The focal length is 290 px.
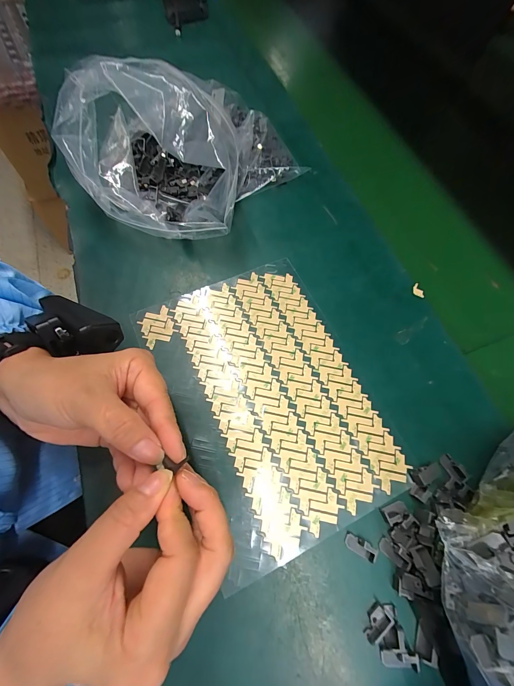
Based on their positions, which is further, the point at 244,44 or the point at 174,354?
the point at 244,44

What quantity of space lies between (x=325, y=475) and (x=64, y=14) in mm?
838

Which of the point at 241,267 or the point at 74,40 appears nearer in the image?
the point at 241,267

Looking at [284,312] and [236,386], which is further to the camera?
[284,312]

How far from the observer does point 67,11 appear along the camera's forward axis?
0.506 metres

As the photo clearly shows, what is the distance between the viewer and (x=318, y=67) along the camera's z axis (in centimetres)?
61.9

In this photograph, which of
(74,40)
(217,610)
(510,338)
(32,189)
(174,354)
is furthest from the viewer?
(32,189)

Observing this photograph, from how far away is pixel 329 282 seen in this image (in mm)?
313

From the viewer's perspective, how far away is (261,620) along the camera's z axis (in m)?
0.200

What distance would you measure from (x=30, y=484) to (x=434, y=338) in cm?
39.7

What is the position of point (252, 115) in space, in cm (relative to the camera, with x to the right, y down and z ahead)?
(-0.6, -30.5, 38.6)

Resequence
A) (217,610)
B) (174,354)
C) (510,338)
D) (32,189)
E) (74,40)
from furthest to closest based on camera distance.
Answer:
(32,189) → (74,40) → (510,338) → (174,354) → (217,610)

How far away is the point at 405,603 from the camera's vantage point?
0.667ft

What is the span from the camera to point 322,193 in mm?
360

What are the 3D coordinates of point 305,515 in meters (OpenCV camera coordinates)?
(0.038, 0.134, 0.224)

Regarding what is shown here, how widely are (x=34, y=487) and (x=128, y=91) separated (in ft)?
1.174

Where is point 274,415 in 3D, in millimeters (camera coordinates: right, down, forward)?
(16, 64, 253)

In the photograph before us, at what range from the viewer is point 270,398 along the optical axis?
10.18 inches

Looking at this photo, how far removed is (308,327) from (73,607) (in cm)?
24.5

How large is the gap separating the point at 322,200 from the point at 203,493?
0.344 meters

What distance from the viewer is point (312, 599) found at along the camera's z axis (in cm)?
20.4

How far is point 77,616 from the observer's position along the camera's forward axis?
0.388ft

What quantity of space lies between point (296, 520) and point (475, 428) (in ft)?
0.596
